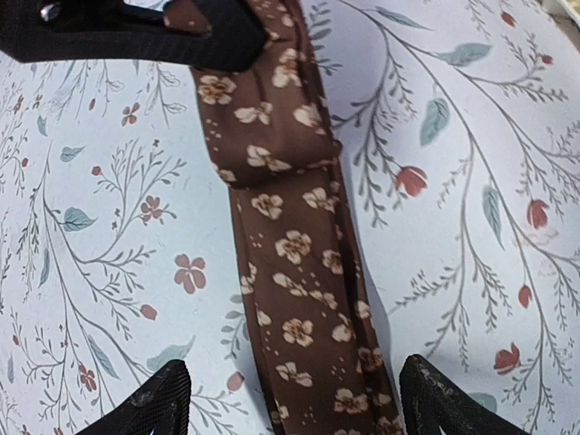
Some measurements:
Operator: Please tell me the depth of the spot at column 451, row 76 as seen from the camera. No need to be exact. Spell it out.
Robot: Eleven centimetres.
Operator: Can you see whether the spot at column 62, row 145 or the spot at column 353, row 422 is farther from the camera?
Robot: The spot at column 62, row 145.
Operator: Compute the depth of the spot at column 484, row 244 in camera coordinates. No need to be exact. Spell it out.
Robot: Ten centimetres.
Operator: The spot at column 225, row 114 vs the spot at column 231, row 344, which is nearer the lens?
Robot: The spot at column 225, row 114.
